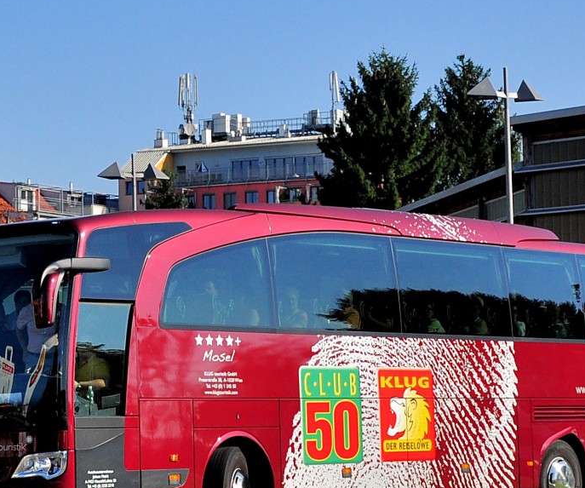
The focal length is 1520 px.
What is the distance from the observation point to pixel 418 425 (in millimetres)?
18900

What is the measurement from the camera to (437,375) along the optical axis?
19.2 m

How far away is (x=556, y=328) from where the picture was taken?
69.1ft

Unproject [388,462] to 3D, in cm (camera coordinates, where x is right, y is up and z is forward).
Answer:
(116, -262, 1830)

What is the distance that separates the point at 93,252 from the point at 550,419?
8.21m

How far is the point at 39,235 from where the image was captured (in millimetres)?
15413

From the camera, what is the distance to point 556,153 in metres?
39.9

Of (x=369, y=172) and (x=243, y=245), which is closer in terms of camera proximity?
(x=243, y=245)

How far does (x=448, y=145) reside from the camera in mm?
75567

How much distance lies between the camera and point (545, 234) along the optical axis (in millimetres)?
21874

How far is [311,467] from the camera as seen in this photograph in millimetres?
17278

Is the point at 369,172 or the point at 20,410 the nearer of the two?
the point at 20,410

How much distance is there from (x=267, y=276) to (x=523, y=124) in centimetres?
2411

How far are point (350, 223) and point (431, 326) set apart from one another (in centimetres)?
182

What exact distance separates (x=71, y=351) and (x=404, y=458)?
542cm

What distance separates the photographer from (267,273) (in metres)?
16.9

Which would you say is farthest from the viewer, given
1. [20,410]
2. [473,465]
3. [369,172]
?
[369,172]

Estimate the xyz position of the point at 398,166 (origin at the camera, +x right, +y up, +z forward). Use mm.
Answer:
(5063, 3716, 73008)

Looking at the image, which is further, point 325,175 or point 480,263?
point 325,175

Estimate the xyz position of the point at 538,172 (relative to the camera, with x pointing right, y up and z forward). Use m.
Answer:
(6.45, 1.87, 39.96)

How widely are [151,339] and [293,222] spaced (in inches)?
109

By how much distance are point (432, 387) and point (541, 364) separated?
92.7 inches

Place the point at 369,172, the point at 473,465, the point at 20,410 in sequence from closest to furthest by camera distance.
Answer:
the point at 20,410 < the point at 473,465 < the point at 369,172
